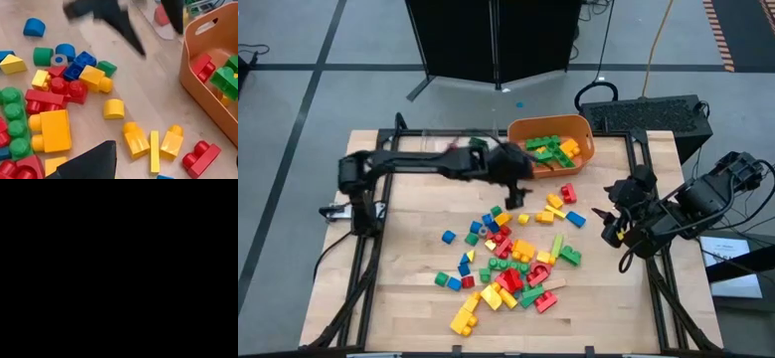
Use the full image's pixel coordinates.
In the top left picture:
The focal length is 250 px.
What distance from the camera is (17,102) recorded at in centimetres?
44.3

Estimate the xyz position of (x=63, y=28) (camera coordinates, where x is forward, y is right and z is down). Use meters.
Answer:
(0.564, -0.117, -0.129)

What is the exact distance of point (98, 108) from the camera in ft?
1.54

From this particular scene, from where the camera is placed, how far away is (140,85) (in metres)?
0.50

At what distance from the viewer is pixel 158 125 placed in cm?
45.3

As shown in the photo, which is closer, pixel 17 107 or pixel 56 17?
pixel 17 107

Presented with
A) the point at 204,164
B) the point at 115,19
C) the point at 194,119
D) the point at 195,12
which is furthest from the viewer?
the point at 195,12

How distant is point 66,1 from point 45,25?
86mm

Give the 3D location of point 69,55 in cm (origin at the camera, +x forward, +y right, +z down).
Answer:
(50.1, -9.3, -6.4)

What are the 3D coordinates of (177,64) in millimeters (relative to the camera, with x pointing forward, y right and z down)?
(526, 126, -54)

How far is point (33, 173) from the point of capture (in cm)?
38.4

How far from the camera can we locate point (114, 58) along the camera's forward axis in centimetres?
52.8

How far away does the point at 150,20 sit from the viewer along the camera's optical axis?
585 millimetres

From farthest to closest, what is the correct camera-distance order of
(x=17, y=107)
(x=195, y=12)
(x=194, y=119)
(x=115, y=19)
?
(x=195, y=12)
(x=194, y=119)
(x=17, y=107)
(x=115, y=19)

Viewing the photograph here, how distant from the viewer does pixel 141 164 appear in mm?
416

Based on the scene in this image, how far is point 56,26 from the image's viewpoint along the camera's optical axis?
1.860 feet

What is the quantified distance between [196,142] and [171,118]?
0.07 metres

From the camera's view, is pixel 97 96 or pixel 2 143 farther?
pixel 97 96

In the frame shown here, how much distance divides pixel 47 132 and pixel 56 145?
25 millimetres

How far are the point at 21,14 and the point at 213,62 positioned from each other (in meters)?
0.43

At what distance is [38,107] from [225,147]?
340mm

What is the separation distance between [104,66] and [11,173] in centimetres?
24.1

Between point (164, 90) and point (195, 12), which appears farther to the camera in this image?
point (195, 12)
